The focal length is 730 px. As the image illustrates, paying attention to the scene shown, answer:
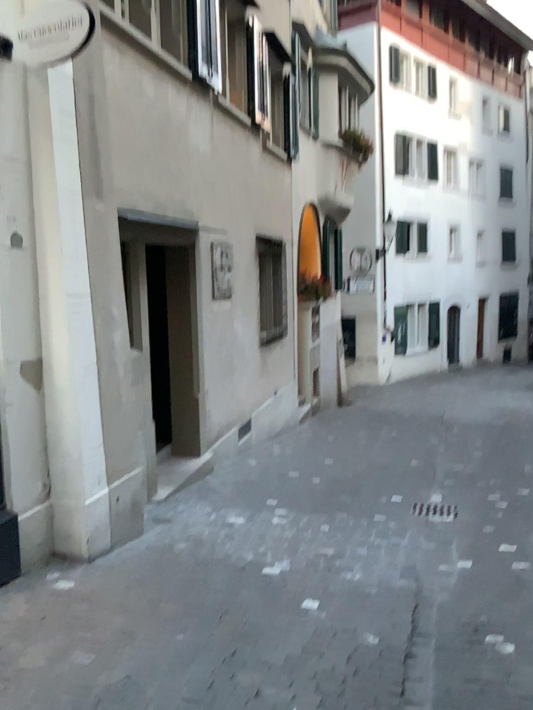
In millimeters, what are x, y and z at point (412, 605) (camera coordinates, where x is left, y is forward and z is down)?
(-720, 3608, 1236)

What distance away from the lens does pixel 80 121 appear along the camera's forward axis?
161 inches

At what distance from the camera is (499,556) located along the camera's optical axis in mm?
4347

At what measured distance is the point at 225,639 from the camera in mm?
3098

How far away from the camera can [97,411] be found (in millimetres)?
4182

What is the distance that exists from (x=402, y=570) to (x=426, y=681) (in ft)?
4.46

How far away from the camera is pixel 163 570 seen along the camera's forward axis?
3.97 m

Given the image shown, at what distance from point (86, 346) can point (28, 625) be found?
155cm

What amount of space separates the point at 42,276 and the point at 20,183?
0.50 meters

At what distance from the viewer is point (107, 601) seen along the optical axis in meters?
3.48

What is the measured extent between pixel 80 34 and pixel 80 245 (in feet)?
3.60

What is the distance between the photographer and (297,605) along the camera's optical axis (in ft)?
11.7

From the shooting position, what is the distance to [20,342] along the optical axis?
389 cm

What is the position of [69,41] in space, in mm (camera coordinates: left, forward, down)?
(909, 3411, -1450)

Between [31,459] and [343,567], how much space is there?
6.01 ft

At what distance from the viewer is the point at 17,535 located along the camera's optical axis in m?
3.80

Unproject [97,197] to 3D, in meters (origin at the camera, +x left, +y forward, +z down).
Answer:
(0.99, 4.30, -0.92)
